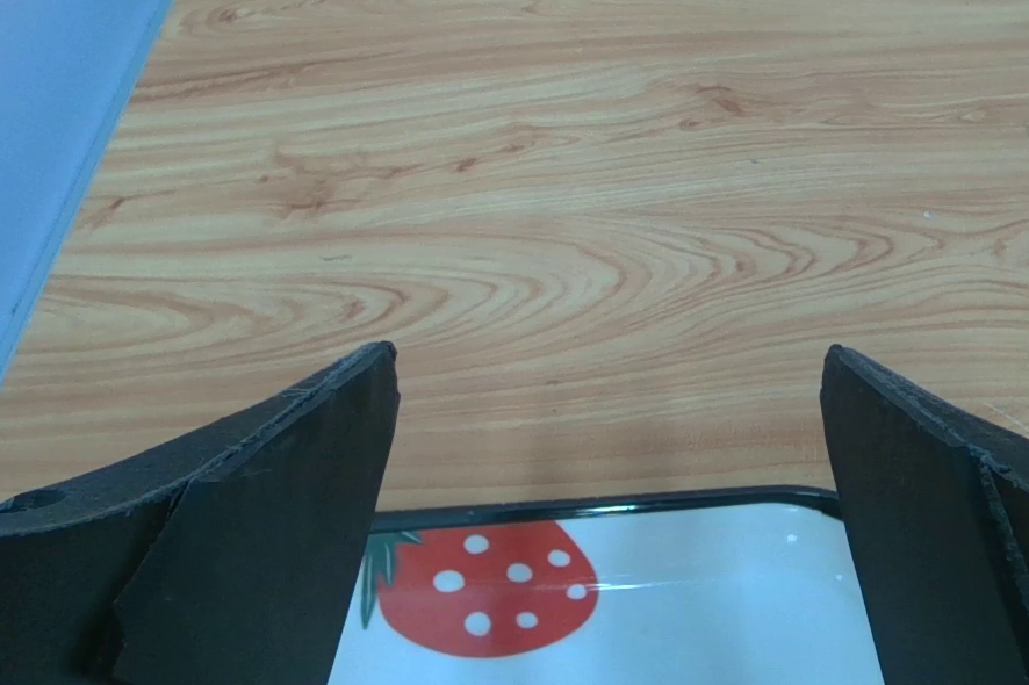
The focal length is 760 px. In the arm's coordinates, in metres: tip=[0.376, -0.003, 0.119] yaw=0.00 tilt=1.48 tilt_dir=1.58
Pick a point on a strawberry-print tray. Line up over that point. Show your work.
Strawberry-print tray: at (685, 588)
Where the gripper would land: (647, 513)
Offset right in the picture ≈ 0.011 m
Offset up in the picture ≈ -0.019 m
Picture right, in the arm's axes = (cos(yaw), sin(yaw)) = (cos(0.00), sin(0.00)) = (1.000, 0.000)
Picture up, in the arm's axes = (-sin(yaw), cos(yaw)) = (0.000, 1.000)
Move = offset right * picture right + offset up * picture up = 0.011 * (1.000, 0.000) + (-0.019) * (0.000, 1.000) = (0.011, -0.019) m
Goal = tip + move = (0.376, -0.003) + (0.011, -0.019) = (0.387, -0.022) m
Length of the move = sqrt(0.011^2 + (-0.019)^2) = 0.022 m
Lined up before the move (within 0.02 m)? 0.022 >= 0.02, so no
